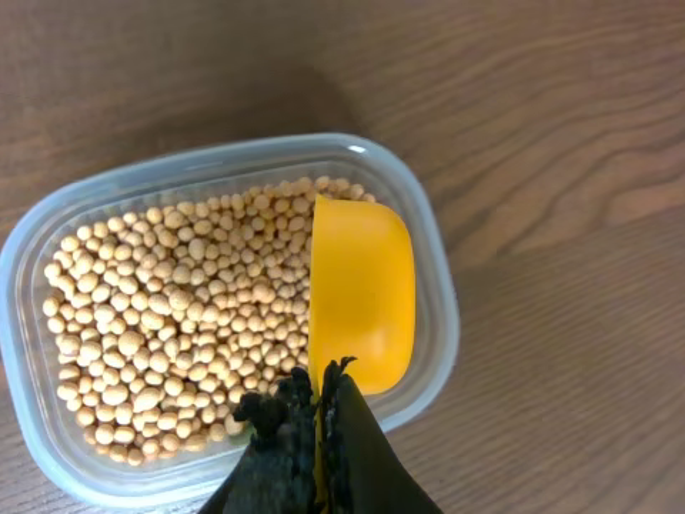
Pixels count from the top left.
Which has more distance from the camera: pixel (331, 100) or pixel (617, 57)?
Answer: The more distant is pixel (617, 57).
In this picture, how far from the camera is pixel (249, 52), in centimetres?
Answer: Around 24.8 centimetres.
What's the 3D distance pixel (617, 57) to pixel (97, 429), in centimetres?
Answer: Looks like 36.2 centimetres.
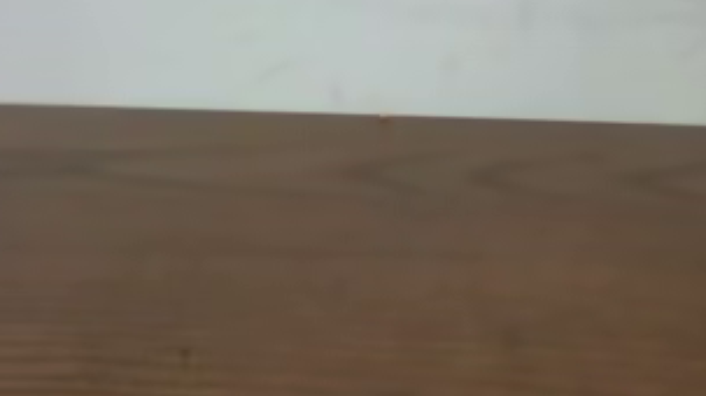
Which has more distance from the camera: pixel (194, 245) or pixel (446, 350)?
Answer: The more distant is pixel (194, 245).
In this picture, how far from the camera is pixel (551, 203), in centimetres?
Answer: Around 49.0 centimetres.
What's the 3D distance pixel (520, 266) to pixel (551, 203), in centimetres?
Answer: Looks like 8.0 centimetres.
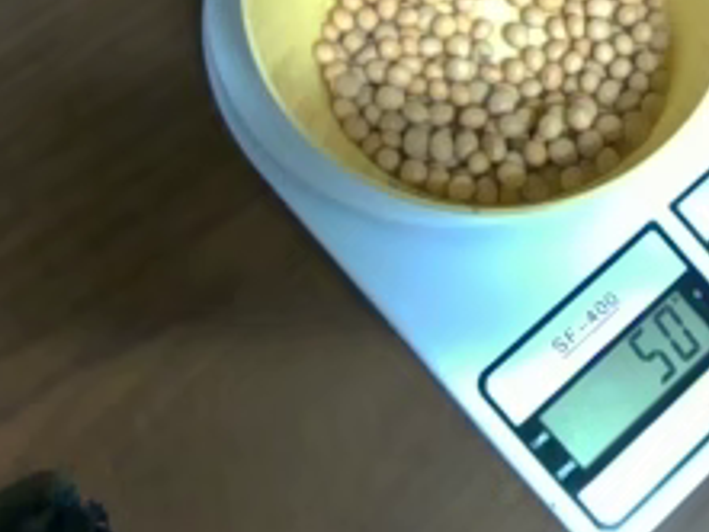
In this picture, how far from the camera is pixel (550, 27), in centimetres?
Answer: Around 27.6 centimetres.
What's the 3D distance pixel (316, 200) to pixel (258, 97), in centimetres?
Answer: Looks like 3.2 centimetres.
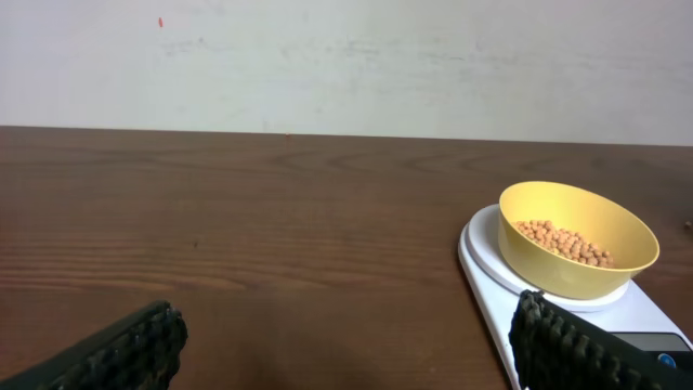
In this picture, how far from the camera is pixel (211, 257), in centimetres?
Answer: Around 34.1 centimetres.
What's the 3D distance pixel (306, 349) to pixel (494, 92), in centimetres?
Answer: Looks like 52.9 centimetres.
